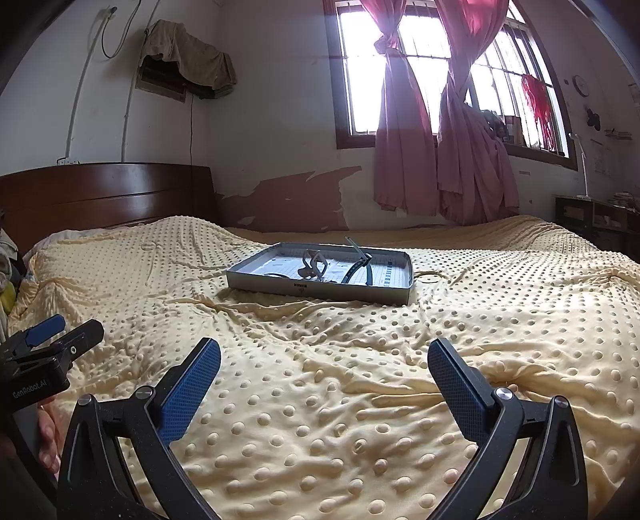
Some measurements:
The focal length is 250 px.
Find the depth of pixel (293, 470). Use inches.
4.6 inches
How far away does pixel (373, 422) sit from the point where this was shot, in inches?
5.9 inches
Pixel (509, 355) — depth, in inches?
6.6 inches
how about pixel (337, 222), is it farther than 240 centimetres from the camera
No
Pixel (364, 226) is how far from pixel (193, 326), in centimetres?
119.1 centimetres
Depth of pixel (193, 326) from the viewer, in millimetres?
326 millimetres
